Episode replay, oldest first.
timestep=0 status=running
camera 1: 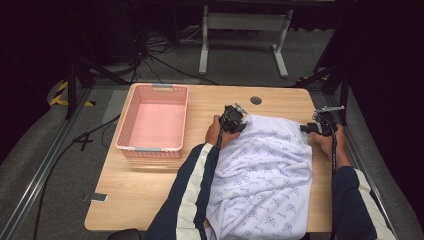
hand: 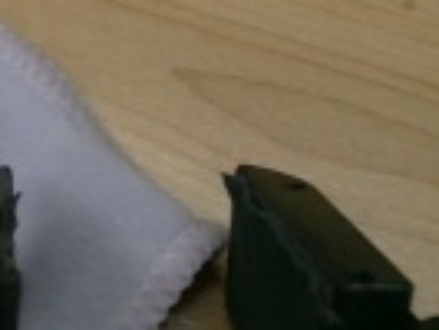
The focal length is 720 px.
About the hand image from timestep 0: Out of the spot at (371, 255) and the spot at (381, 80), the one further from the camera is the spot at (381, 80).
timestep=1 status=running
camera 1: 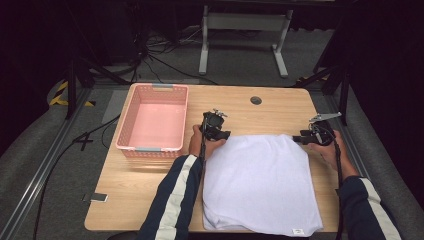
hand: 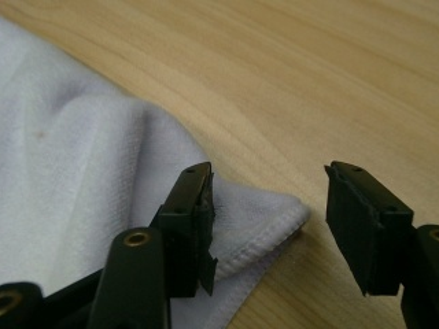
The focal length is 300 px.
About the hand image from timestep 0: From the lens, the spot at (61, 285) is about 4 in away.
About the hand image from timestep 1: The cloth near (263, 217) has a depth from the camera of 4 in.
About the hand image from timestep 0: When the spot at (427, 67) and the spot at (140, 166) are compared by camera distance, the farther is the spot at (427, 67).
